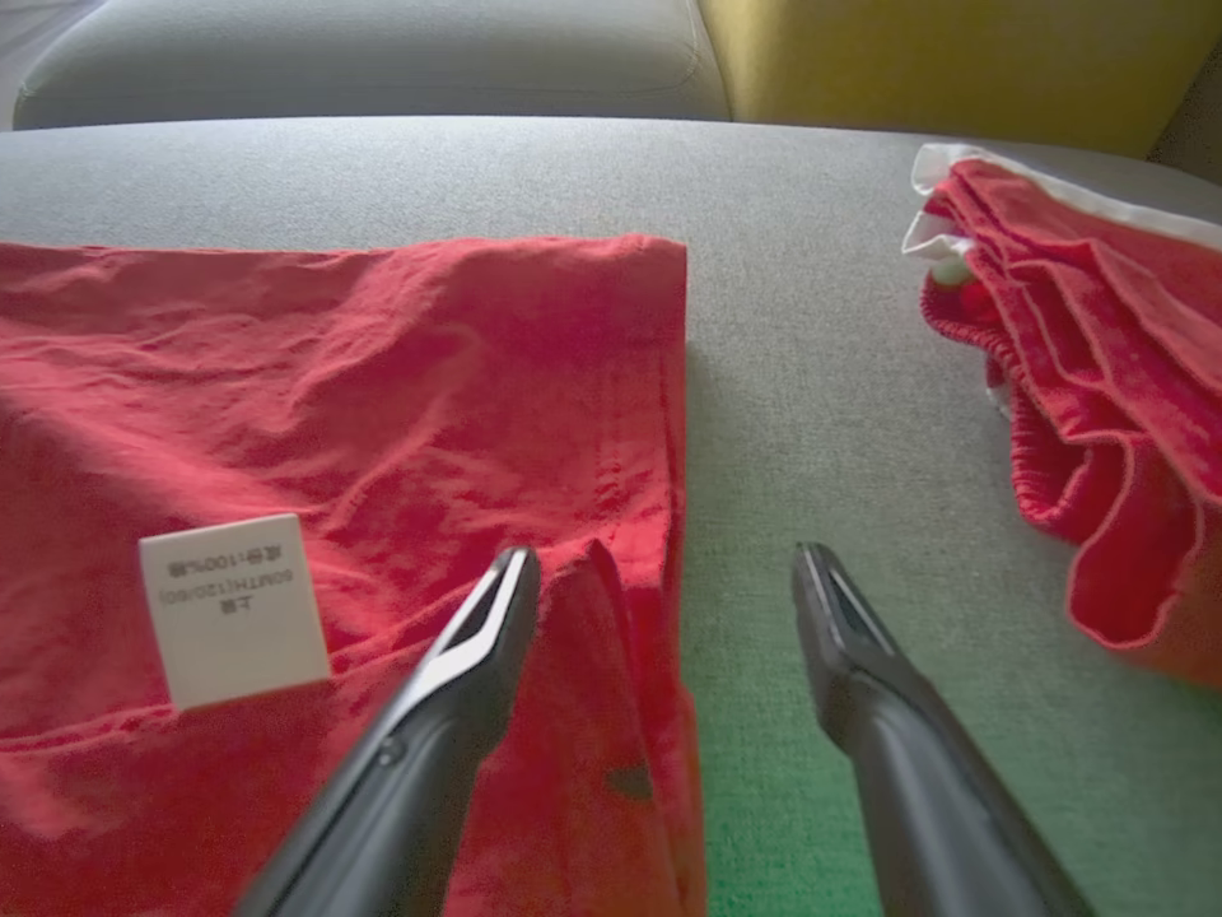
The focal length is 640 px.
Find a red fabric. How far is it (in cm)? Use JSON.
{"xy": [101, 396], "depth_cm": 16.5}
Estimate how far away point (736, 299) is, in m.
0.234
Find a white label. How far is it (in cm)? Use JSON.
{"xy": [225, 571], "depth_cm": 11.3}
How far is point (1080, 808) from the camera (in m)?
0.128
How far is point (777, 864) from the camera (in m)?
0.122
